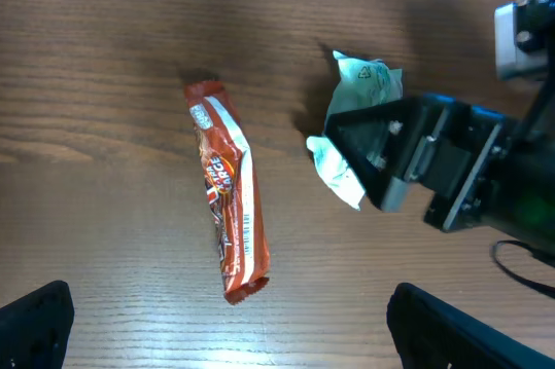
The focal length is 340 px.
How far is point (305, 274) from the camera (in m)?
0.29
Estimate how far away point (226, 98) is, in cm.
26.8
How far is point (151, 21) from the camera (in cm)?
28.2
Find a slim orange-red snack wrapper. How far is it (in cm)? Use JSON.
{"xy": [227, 158], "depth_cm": 25.8}
